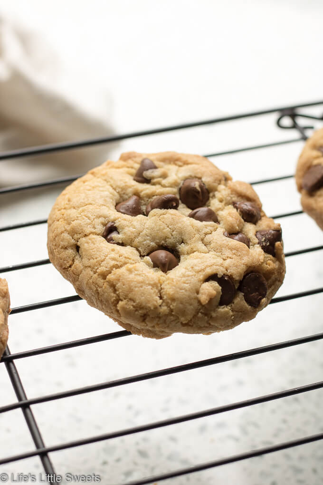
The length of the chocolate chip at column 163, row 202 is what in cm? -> 1.1 centimetres.
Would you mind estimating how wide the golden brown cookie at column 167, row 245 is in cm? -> 8.1 centimetres.
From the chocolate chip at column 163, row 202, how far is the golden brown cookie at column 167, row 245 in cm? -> 1.6 centimetres.
